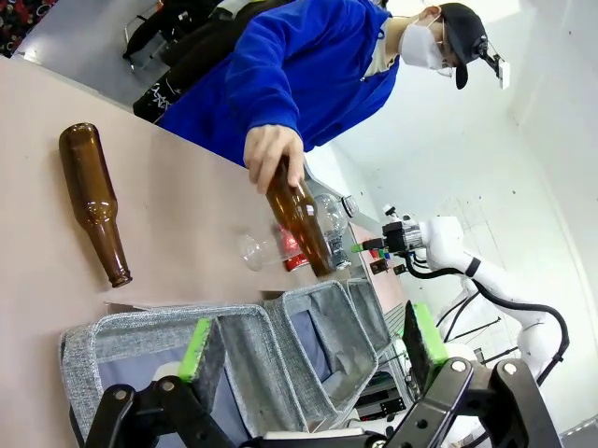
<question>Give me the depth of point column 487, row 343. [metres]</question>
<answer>2.913</answer>
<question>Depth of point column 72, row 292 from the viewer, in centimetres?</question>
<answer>29.0</answer>
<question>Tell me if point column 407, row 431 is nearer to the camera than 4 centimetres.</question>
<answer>No</answer>
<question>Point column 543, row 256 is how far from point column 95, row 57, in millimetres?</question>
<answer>3898</answer>
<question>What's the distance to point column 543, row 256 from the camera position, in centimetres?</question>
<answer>273.0</answer>
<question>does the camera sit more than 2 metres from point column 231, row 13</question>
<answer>No</answer>
